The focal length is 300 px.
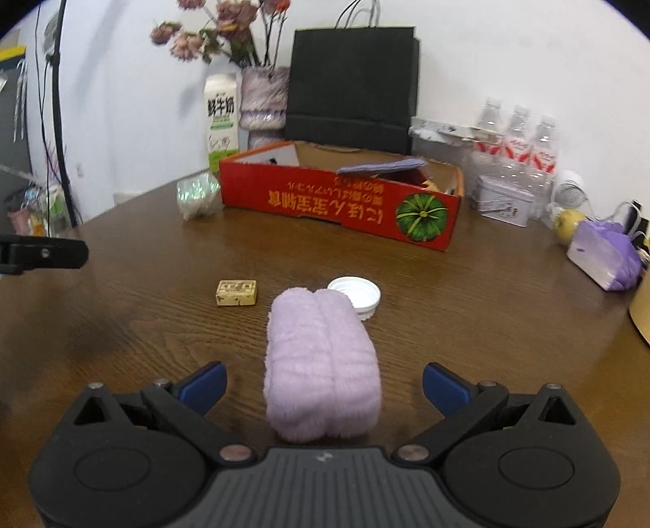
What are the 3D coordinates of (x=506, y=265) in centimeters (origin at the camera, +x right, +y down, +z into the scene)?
(22.0, -3.4, 32.1)

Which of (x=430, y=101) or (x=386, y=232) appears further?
(x=430, y=101)

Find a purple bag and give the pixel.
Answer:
(605, 256)

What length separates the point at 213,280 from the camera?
26.3cm

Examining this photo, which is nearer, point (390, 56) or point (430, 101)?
point (390, 56)

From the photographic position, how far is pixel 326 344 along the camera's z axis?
0.449 ft

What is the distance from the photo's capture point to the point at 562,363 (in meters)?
0.192

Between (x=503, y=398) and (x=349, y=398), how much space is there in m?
0.069

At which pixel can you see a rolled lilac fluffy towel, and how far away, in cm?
(321, 345), 13.6 cm

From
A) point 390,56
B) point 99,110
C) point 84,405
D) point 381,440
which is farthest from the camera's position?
point 99,110

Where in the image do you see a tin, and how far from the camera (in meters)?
(504, 199), 0.437 meters

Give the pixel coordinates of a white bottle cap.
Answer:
(356, 294)

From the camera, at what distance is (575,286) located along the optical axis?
297 millimetres

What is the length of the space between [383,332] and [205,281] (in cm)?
16.3

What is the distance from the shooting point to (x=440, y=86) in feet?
1.581

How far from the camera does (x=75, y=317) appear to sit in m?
0.207

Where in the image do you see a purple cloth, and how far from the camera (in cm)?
[382,166], 30.1 cm

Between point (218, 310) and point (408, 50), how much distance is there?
0.504m

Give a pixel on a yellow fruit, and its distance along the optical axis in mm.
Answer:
(569, 223), 369 mm

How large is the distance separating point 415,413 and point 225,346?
5.21 inches

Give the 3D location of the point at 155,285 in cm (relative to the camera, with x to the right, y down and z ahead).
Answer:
(-16.1, -0.8, 25.4)

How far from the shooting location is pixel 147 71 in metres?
0.684

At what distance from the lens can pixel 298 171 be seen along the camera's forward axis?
0.344 metres
